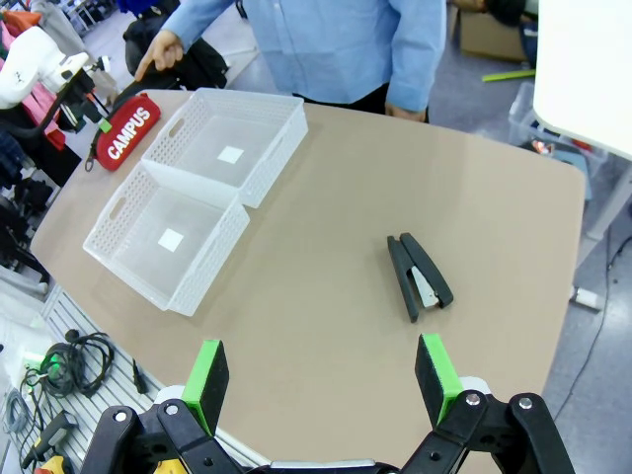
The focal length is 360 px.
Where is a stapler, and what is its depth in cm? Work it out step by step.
Location: (417, 277)
Edge pixels: (398, 280), (435, 267)
Apparent size = √((435 - 398)² + (280 - 267)²) = 39 px
Physical size ≈ 5.3 cm
Distance from the camera = focal length · physical size / apparent size = 360 · 5.3 / 39 = 48.9 cm
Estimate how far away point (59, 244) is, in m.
0.753
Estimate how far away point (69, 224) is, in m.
0.773
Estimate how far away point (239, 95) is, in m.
0.674
